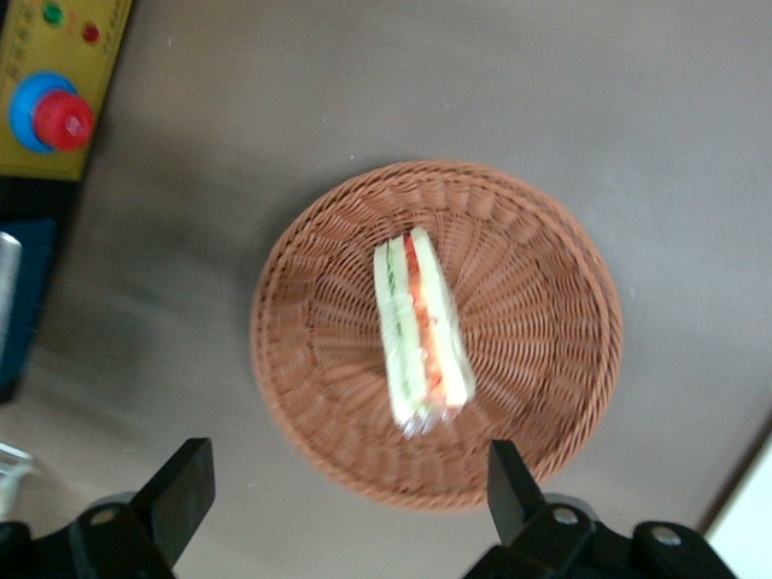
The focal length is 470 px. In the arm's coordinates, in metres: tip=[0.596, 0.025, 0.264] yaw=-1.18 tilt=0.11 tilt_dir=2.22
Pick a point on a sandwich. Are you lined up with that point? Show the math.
Sandwich: at (419, 332)
Going straight down, the gripper lands at: (396, 321)
Error right in the image ≈ 0.017 m
Error up in the image ≈ -0.006 m
Image right, in the arm's axes = (cos(yaw), sin(yaw)) = (cos(-1.18), sin(-1.18)) = (0.381, -0.925)
Image up, in the arm's axes = (-sin(yaw), cos(yaw)) = (0.925, 0.381)
Move = error right * image right + error up * image up = 0.017 * (0.381, -0.925) + (-0.006) * (0.925, 0.381) = (0.001, -0.018) m
New position = tip + move = (0.596, 0.025) + (0.001, -0.018) = (0.597, 0.007) m
Distance to move = sqrt(0.001^2 + (-0.018)^2) = 0.018 m
Lined up (within 0.02 m)? 0.018 < 0.02, so yes
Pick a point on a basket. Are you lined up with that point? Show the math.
Basket: at (543, 303)
Going straight down, the gripper lands at: (396, 321)
Error right in the image ≈ 0.119 m
Error up in the image ≈ 0.000 m
Image right, in the arm's axes = (cos(yaw), sin(yaw)) = (cos(-1.18), sin(-1.18)) = (0.381, -0.925)
Image up, in the arm's axes = (-sin(yaw), cos(yaw)) = (0.925, 0.381)
Move = error right * image right + error up * image up = 0.119 * (0.381, -0.925) + 0.000 * (0.925, 0.381) = (0.045, -0.110) m
New position = tip + move = (0.596, 0.025) + (0.045, -0.110) = (0.641, -0.085) m
Distance to move = sqrt(0.045^2 + (-0.110)^2) = 0.119 m
Lined up (within 0.02 m)? 0.119 >= 0.02, so no
